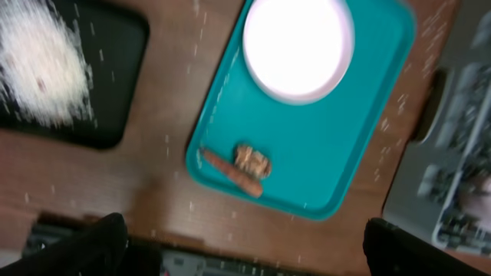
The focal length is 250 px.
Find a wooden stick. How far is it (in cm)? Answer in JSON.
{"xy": [251, 186], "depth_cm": 39.7}
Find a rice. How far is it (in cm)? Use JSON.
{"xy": [44, 69], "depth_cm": 31.5}
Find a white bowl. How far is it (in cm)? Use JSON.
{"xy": [299, 31], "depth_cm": 39.6}
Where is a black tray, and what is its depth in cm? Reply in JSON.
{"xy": [121, 29], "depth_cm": 33.3}
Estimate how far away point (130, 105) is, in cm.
35.2
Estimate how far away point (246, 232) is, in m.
0.441
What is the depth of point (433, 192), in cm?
43.7
